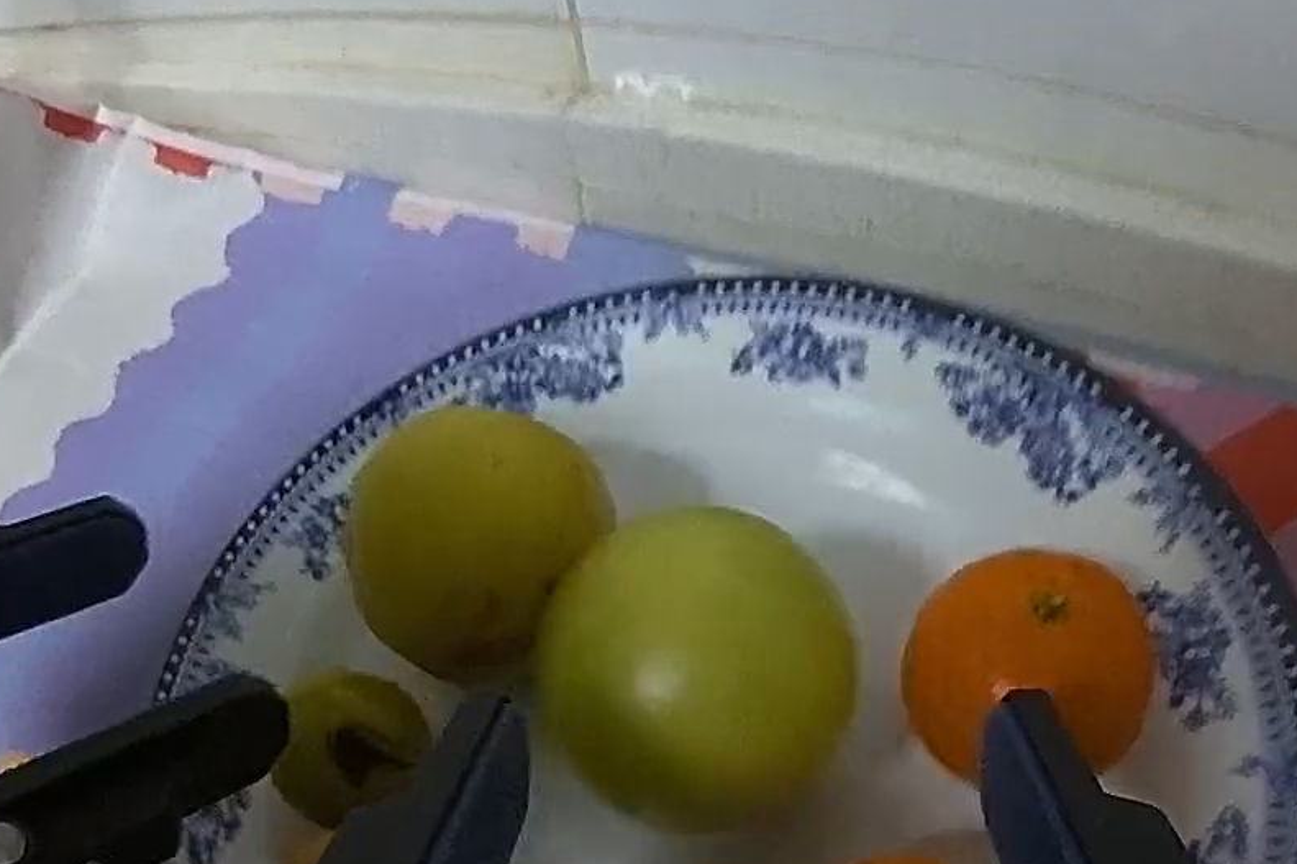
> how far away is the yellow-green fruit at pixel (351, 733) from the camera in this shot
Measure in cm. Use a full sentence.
The range from the camera to the yellow-green fruit at pixel (351, 733) is 15.7 cm.
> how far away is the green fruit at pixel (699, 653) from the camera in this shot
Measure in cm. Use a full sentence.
The range from the camera to the green fruit at pixel (699, 653) is 13.5 cm.
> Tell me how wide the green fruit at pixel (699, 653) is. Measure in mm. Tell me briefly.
The green fruit at pixel (699, 653) is roughly 46 mm across.
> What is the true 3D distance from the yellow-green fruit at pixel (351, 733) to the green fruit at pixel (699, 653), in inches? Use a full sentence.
As the crow flies, the yellow-green fruit at pixel (351, 733) to the green fruit at pixel (699, 653) is 2.7 in.
